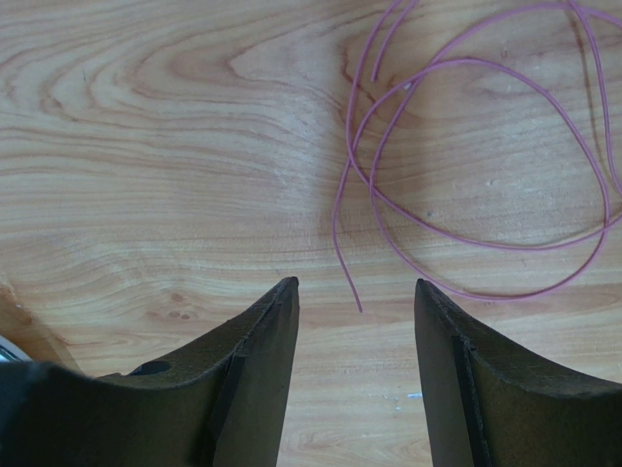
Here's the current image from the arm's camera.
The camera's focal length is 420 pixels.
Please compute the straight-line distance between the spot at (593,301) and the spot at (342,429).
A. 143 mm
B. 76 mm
A.
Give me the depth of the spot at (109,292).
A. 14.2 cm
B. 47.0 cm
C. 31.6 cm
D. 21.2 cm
D.
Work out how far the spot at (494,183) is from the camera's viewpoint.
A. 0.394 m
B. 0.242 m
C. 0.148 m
C.
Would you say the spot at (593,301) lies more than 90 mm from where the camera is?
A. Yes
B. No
A.
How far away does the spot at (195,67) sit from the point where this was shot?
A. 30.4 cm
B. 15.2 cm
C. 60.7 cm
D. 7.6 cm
B.
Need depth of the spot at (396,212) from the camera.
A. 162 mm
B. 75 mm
A.
